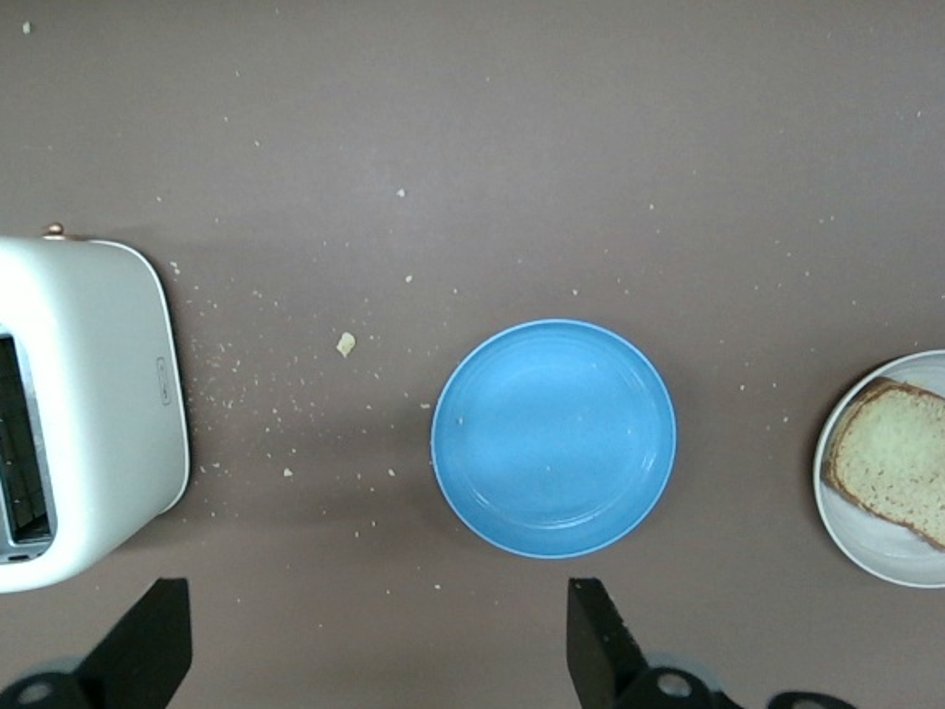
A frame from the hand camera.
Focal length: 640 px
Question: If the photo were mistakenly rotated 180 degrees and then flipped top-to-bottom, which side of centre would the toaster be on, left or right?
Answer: right

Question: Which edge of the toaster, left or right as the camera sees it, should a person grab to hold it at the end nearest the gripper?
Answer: right

